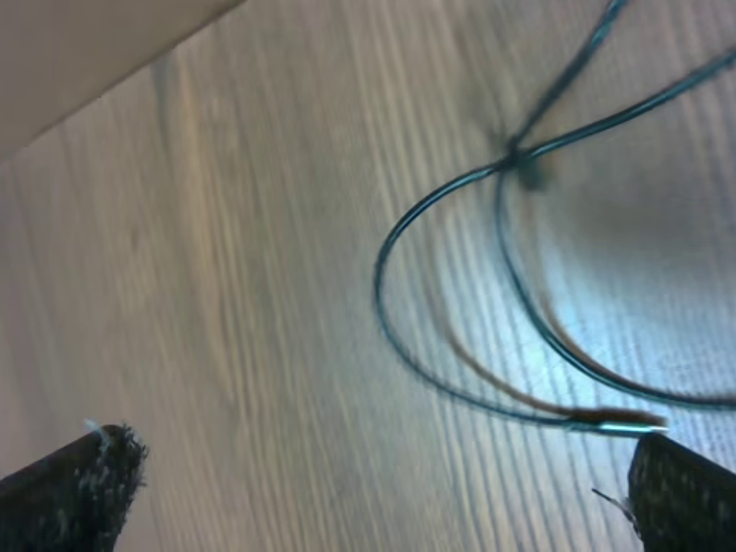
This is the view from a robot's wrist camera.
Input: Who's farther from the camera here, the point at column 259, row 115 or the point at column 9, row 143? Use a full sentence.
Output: Ranking the point at column 259, row 115 and the point at column 9, row 143 by depth, the farther comes out as the point at column 9, row 143.
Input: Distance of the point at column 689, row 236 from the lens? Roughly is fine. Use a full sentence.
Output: As far as I can tell, the point at column 689, row 236 is 0.22 m from the camera.
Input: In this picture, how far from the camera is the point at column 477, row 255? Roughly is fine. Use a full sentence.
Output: The estimated depth of the point at column 477, row 255 from the camera is 0.27 m.
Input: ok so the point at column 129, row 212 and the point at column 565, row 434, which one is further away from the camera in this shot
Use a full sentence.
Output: Seen from the camera, of the point at column 129, row 212 and the point at column 565, row 434 the further one is the point at column 129, row 212.
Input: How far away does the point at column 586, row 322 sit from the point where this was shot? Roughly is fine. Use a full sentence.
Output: The distance from the camera to the point at column 586, row 322 is 0.24 m.
